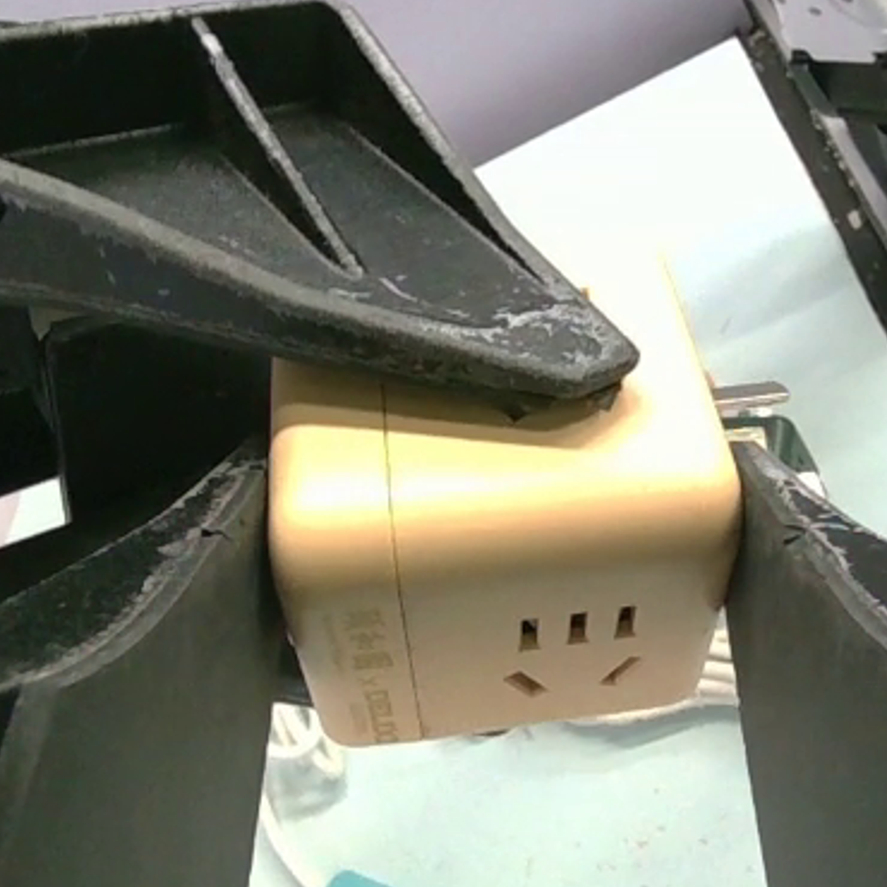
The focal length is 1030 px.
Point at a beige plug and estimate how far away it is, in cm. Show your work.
Position in the image: (497, 552)
Opposite edges: (278, 592), (728, 457)
Size in the image = sqrt((728 - 278)^2 + (592 - 457)^2) = 470 px
Actual size ≈ 5.5 cm
Distance = focal length * actual size / size in the image = 1030 * 5.5 / 470 = 12.1 cm
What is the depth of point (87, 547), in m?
0.154
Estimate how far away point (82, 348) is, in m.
0.134
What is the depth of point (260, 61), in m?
0.155
